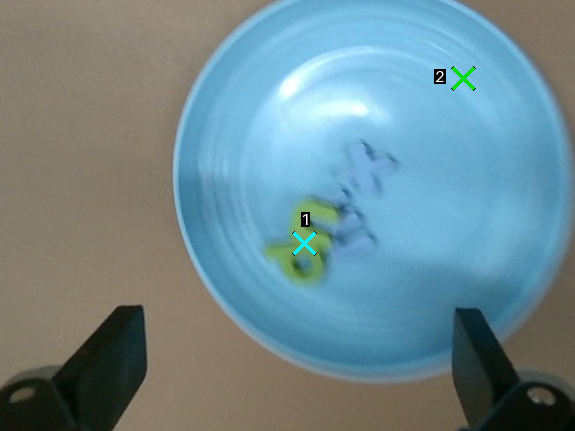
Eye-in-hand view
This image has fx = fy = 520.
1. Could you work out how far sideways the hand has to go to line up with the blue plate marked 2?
right 7.7 centimetres
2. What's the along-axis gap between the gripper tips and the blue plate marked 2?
10.7 centimetres
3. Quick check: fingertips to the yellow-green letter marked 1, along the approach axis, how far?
12.0 centimetres
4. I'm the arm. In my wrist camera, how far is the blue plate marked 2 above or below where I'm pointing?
up 8.4 centimetres
